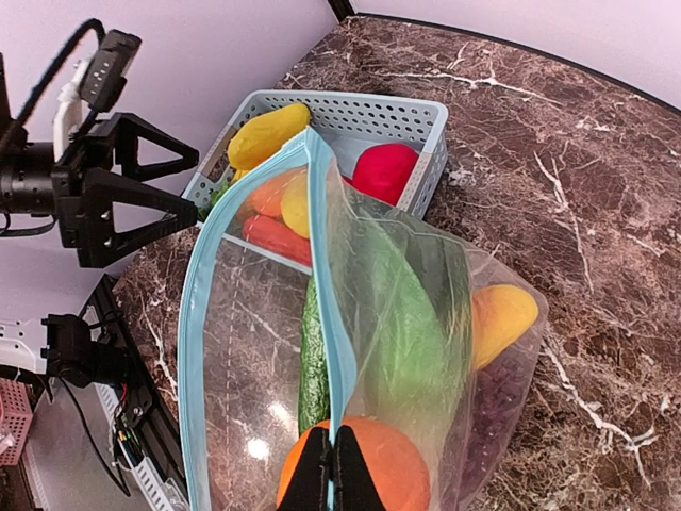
The camera's distance to point x=608, y=122 comes out to 326 millimeters.
The actual distance between point x=631, y=129 and point x=203, y=122 is close to 660 millimeters.
Weighing point x=266, y=102 against point x=426, y=127 for camera distance, the nearer is point x=426, y=127.
The picture puts point x=203, y=122 at a depth of 603 millimeters.
